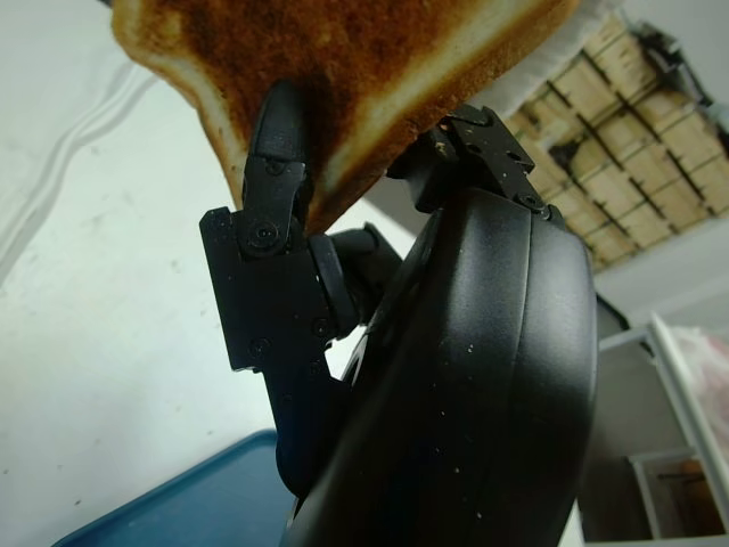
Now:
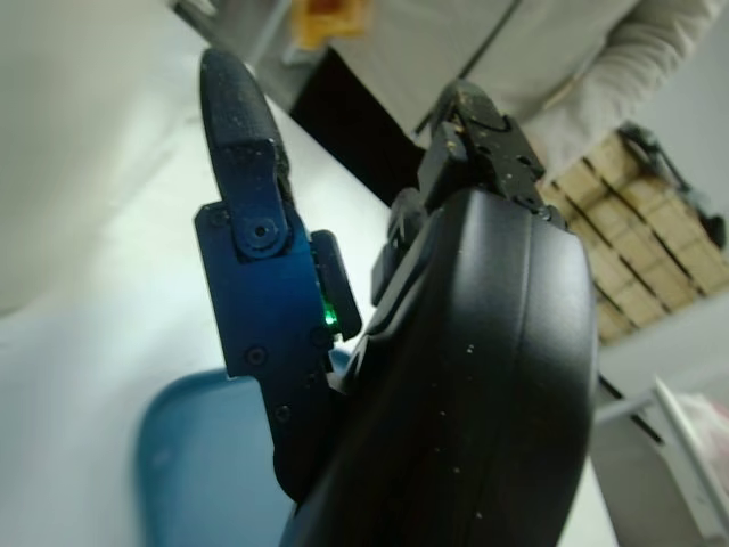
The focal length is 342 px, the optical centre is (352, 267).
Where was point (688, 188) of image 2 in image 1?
[710, 101]
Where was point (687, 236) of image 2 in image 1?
[703, 154]
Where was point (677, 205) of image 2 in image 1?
[695, 121]
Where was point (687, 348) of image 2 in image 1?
[691, 268]
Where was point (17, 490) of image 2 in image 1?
out of view
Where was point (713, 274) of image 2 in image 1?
[726, 193]
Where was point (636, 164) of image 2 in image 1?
[655, 75]
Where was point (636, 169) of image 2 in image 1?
[654, 81]
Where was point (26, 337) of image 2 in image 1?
out of view
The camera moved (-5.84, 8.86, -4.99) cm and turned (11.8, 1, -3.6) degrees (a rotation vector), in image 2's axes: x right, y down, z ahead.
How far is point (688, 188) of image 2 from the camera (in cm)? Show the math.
Match in image 1: (710, 101)
Lens distortion: too large to triangulate
Depth by eye ≈ 249.8 cm
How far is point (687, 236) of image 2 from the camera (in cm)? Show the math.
Match in image 1: (703, 154)
Lens distortion: too large to triangulate
Depth by eye ≈ 263.0 cm
